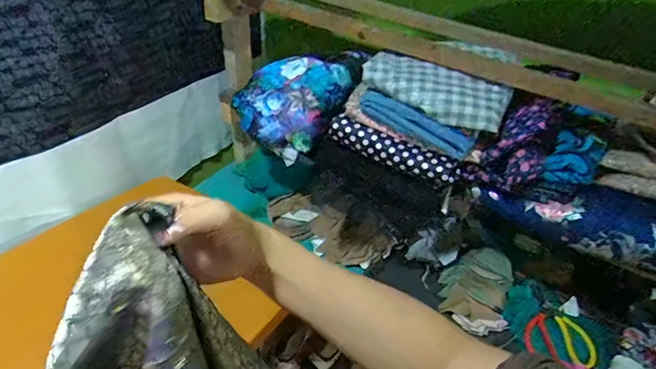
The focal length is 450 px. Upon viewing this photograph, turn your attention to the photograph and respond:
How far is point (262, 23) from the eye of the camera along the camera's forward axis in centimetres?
120.1

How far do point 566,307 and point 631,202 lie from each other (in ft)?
0.91

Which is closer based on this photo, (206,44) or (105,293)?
(105,293)

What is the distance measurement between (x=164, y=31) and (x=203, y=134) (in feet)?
0.99

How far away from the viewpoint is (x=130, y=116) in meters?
0.96

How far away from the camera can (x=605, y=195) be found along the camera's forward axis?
2.251ft

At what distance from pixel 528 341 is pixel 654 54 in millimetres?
512

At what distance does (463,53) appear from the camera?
81.8cm

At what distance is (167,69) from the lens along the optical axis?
101.2 centimetres

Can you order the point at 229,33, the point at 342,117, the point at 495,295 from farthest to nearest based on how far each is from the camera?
the point at 229,33, the point at 495,295, the point at 342,117

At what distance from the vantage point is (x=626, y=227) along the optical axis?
64.8cm

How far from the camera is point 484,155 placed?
70.2 centimetres

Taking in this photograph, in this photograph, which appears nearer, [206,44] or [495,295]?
[495,295]

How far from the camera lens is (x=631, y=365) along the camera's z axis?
74.7 cm

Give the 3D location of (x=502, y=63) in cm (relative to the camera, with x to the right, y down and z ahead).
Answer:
(29.1, -20.2, 75.0)

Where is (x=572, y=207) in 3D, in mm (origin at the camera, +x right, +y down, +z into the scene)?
(374, 35, 688)

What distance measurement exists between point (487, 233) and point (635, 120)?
46.4 centimetres

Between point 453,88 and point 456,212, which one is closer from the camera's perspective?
point 453,88

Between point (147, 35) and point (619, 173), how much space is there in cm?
90.9

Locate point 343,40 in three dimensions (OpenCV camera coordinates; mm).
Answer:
(31, -296, 926)

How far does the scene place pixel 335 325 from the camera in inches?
14.25

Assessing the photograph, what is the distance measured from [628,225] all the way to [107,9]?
37.61 inches

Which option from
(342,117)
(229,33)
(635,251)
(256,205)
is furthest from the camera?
(256,205)
